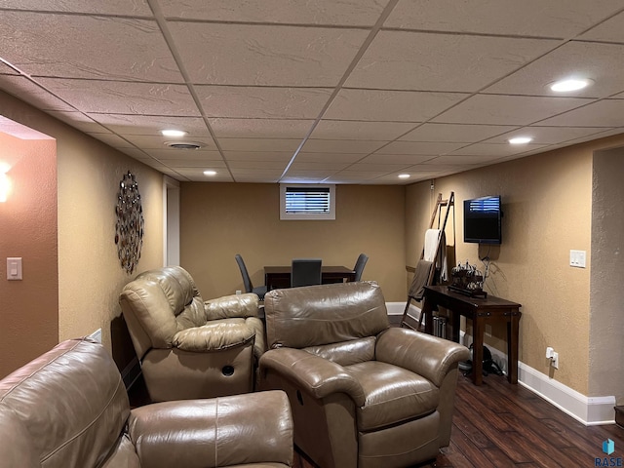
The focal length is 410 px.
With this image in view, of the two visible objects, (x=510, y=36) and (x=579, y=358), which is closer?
(x=510, y=36)

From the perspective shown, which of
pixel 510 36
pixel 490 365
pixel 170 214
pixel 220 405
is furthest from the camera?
pixel 170 214

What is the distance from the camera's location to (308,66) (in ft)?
5.05

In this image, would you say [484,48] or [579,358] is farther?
[579,358]

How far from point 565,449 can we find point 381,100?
8.17ft

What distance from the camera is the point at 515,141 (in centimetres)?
299

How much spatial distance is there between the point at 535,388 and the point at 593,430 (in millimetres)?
654

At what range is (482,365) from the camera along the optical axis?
12.5 feet

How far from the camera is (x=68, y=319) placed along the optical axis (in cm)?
254

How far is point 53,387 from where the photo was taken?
1.37m

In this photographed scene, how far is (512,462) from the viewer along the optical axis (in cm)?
249

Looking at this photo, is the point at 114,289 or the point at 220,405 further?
the point at 114,289

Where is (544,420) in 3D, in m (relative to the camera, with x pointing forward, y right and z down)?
(3.04, 1.72, 1.38)

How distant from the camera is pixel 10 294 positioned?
2371 millimetres

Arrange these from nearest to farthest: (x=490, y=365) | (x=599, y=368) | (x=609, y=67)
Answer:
(x=609, y=67), (x=599, y=368), (x=490, y=365)

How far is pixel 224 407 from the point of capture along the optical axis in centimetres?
180

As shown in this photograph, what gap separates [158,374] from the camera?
9.81ft

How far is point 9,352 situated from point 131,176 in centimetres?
189

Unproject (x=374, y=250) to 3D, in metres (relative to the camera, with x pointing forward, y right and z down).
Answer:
(6.81, 1.04, 0.27)

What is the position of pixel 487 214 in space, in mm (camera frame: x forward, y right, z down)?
(4117, 1760, -190)

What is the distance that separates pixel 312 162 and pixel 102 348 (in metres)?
2.72

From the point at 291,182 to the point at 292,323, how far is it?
3799 mm

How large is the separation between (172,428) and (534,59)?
1987 millimetres
